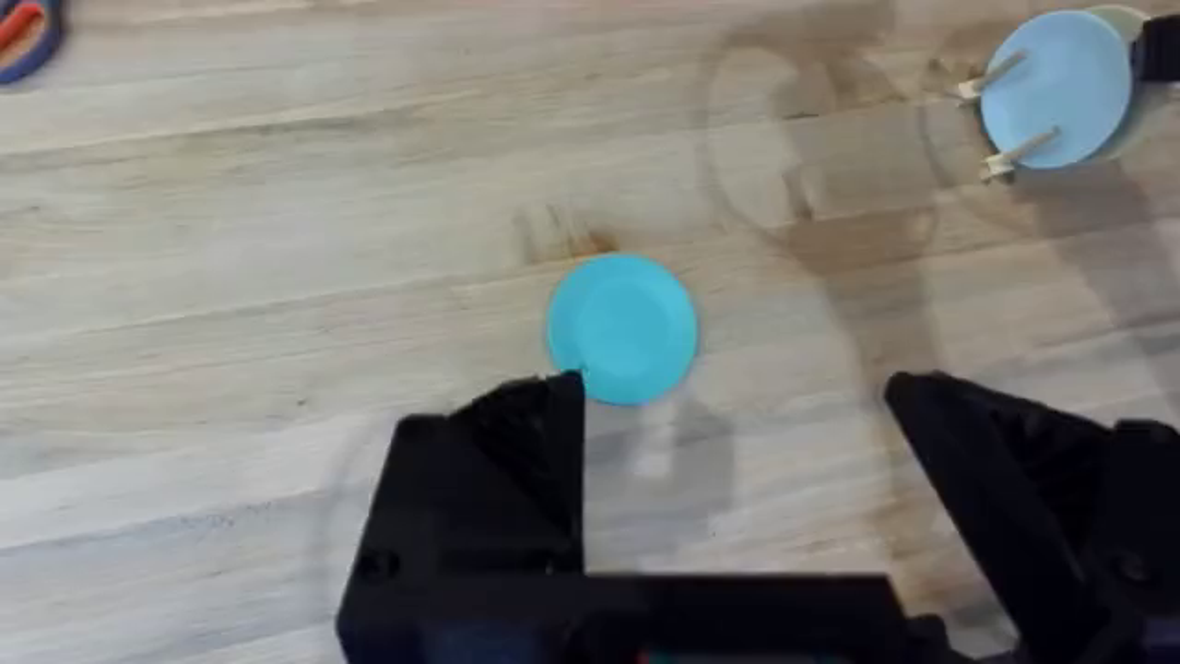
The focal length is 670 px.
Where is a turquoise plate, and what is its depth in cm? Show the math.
Pixel: (620, 331)
Endpoints: (546, 329), (697, 329)
Apparent size = 697 - 546 = 151 px
Physical size ≈ 11.6 cm
Depth = focal length × physical size / apparent size = 670 × 11.6 / 151 = 51.5 cm
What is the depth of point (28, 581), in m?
0.45
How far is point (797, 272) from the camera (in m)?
0.54
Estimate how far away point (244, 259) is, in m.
0.49
